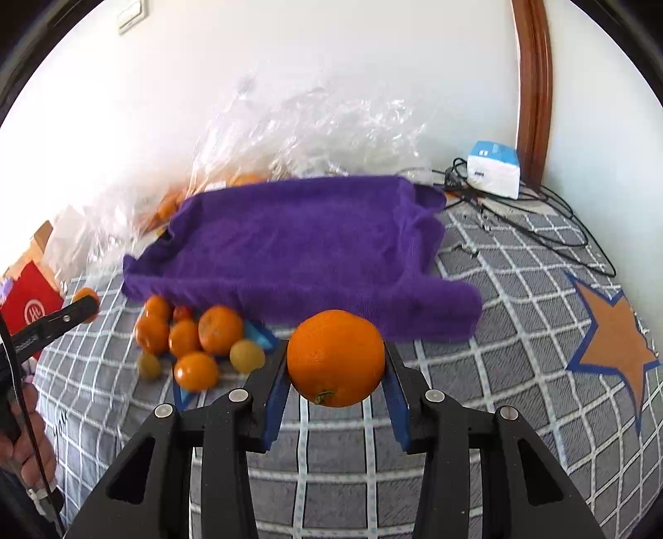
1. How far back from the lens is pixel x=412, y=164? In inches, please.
around 14.8 inches
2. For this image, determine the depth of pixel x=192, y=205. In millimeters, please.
around 345 millimeters
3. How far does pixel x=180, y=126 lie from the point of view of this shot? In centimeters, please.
around 38.1 centimeters
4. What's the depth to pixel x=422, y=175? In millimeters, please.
around 366 millimeters
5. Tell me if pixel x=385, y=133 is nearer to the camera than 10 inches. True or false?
false
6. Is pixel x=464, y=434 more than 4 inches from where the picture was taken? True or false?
false
